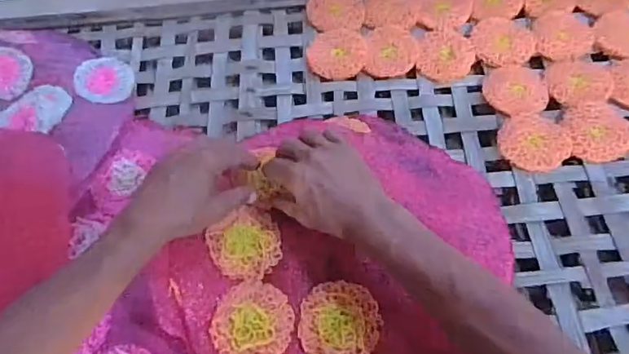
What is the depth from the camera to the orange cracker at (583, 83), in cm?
64.0
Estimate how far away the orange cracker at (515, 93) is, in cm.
63.7
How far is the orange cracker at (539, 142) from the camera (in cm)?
60.2
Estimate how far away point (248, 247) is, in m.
0.521
